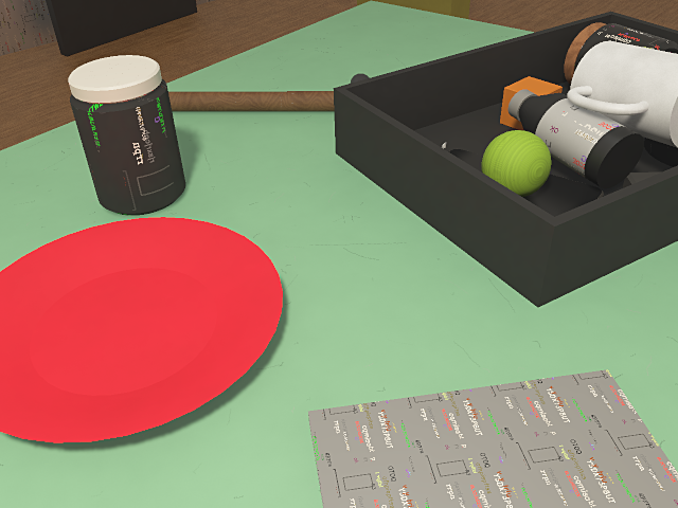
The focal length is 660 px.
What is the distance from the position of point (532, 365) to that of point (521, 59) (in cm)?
44.9

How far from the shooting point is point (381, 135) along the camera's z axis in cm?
62.2

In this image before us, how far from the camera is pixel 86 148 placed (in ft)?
1.949

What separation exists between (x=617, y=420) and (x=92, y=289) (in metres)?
0.399

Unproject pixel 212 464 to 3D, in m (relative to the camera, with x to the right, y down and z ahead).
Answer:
(-0.078, 0.129, 0.401)

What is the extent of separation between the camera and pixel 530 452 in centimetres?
39.4

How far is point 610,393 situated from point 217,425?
9.96 inches

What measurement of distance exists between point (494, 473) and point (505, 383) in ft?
0.265

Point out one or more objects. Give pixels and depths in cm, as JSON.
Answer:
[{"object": "jar", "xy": [127, 133], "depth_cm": 57.3}, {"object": "bottle", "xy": [580, 137], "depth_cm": 60.3}, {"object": "plate", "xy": [113, 329], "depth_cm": 49.4}, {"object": "mug", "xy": [654, 91], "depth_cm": 58.4}]

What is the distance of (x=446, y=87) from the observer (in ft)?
2.432

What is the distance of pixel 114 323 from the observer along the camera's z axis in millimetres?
500

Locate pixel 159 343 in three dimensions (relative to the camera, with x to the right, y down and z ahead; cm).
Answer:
(-13.3, 6.6, 48.1)

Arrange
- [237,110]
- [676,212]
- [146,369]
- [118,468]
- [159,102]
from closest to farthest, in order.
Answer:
[118,468]
[146,369]
[676,212]
[159,102]
[237,110]

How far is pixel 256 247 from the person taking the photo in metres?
0.546

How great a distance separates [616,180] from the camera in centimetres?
61.7

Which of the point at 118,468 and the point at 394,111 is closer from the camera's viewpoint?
the point at 118,468

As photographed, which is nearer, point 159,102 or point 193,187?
point 159,102

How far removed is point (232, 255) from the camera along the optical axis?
54.7 centimetres
